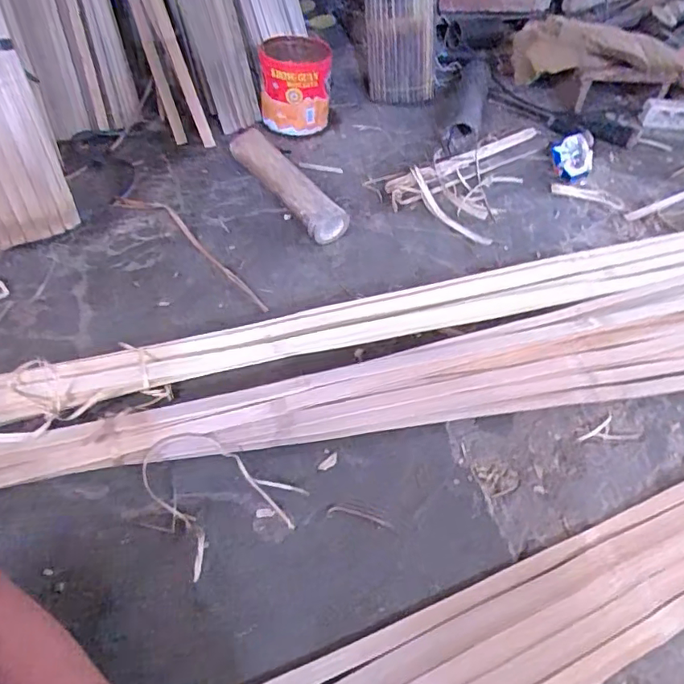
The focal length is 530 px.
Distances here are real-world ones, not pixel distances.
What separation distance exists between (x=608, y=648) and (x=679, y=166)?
1.06 m

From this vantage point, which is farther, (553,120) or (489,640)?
(553,120)

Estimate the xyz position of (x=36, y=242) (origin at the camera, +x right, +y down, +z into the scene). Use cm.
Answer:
(-49.4, -16.2, 86.6)

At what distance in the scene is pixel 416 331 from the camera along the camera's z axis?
2.614 ft

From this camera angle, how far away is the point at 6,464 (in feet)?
1.96

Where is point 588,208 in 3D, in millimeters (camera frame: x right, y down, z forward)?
(501, -273, 1064)

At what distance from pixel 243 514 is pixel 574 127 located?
107.3cm

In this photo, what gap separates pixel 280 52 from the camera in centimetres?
113.3

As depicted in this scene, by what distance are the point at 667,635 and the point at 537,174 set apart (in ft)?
2.89

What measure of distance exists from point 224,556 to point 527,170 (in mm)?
974

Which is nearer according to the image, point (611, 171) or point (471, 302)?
point (471, 302)

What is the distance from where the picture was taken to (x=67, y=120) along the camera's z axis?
1.13 meters

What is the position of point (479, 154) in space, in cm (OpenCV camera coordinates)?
(29.5, -40.2, 112.5)

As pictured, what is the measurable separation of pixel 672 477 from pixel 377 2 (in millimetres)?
1118

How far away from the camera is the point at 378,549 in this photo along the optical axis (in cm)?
59.8

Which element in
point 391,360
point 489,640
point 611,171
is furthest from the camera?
point 611,171

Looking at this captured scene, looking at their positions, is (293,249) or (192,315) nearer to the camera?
(192,315)

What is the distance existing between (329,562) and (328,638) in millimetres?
74

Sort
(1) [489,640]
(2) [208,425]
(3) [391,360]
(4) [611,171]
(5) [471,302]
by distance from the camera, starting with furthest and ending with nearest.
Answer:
1. (4) [611,171]
2. (5) [471,302]
3. (3) [391,360]
4. (2) [208,425]
5. (1) [489,640]

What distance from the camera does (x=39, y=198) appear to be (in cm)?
85.4

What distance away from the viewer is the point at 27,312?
78.4cm

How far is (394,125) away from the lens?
1236 millimetres

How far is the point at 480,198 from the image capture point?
41.32 inches
